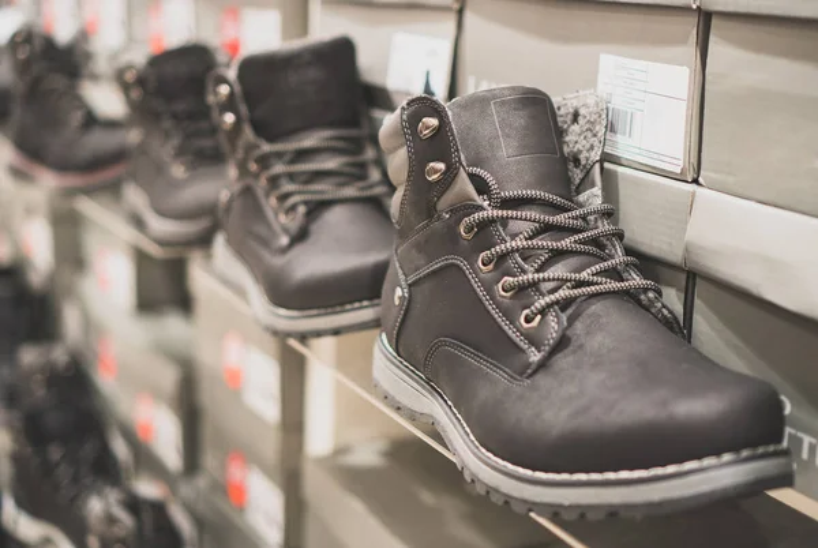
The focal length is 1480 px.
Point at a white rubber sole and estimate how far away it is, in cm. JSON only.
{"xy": [578, 485], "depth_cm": 81.2}
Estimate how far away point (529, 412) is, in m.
0.84
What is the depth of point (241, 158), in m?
1.18
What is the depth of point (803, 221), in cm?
82.6
